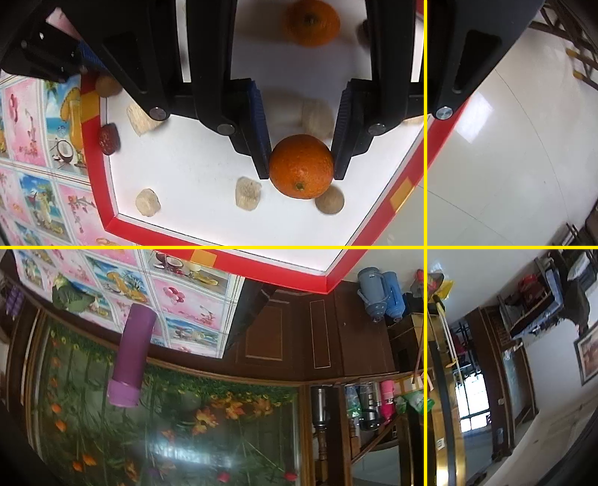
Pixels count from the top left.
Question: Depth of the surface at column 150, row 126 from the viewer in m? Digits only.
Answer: 0.12

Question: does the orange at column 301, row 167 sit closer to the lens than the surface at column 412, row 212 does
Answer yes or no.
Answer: yes

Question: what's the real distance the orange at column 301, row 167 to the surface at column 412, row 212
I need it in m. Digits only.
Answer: 1.32

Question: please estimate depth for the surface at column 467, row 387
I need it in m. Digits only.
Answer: 2.85

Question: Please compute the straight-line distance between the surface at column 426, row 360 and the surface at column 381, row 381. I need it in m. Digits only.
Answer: 0.48

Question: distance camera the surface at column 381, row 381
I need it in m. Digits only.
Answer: 1.29

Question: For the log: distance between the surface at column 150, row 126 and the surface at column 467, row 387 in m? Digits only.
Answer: 5.35

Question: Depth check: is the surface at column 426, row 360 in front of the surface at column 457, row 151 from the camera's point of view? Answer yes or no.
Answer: no

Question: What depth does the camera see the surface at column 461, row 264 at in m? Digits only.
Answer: 1.66

